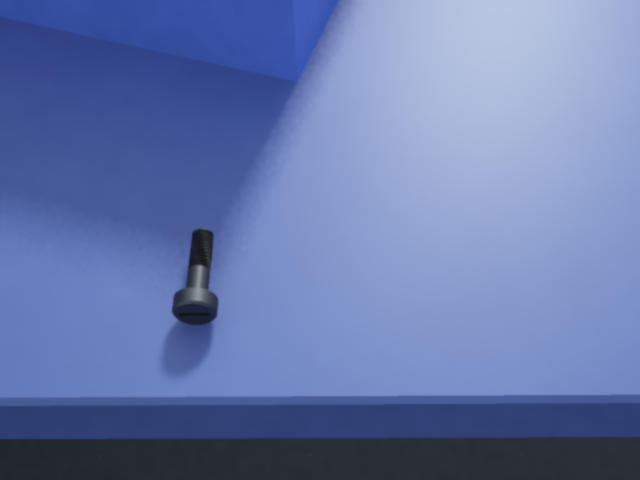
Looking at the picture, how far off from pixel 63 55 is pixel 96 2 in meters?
0.029

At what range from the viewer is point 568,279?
0.305 meters

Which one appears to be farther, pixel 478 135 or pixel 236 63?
pixel 236 63

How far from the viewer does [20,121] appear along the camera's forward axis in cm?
35.8

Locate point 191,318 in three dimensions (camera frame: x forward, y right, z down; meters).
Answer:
(0.293, -0.043, 0.026)

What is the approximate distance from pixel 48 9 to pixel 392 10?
0.498 feet

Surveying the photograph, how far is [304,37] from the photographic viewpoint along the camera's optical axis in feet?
1.183

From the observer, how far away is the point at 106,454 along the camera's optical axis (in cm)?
114.9

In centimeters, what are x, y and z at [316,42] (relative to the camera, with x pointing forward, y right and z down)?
(38.0, -0.2, -8.6)

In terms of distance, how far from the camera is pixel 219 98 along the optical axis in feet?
1.190

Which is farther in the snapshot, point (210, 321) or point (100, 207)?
point (100, 207)

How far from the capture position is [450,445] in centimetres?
114.4

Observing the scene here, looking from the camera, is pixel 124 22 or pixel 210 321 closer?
pixel 210 321

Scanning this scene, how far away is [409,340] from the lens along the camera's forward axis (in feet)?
0.958

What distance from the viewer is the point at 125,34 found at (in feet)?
1.244

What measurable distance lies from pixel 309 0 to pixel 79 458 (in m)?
0.933

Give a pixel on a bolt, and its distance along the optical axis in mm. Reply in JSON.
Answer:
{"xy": [196, 293], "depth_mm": 287}

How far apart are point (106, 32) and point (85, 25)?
0.033 ft
